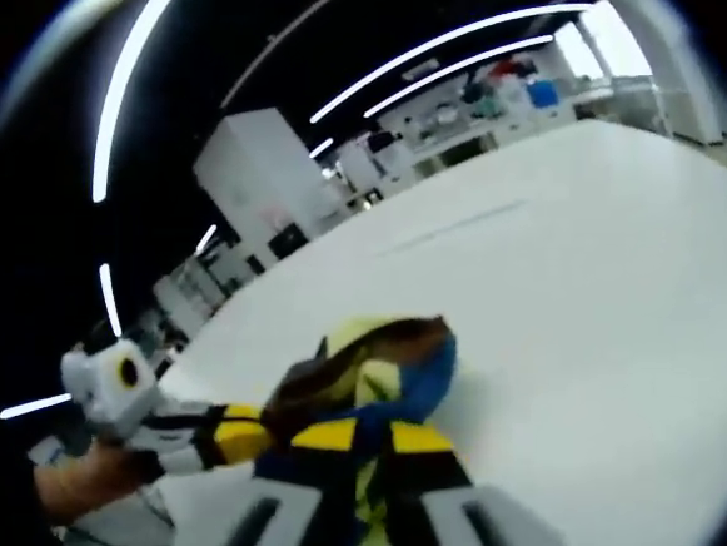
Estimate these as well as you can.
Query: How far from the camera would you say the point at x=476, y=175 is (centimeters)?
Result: I'd say 63.9 centimeters.
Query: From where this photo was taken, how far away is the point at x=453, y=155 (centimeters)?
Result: Maybe 271.6 centimeters.
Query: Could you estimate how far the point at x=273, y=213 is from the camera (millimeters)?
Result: Its depth is about 2597 millimeters.
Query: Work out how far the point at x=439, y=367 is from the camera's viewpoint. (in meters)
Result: About 0.144 meters.
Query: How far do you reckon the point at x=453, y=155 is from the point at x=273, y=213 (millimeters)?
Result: Estimated: 2108 millimeters.
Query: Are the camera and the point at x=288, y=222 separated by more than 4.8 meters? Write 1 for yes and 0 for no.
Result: 0
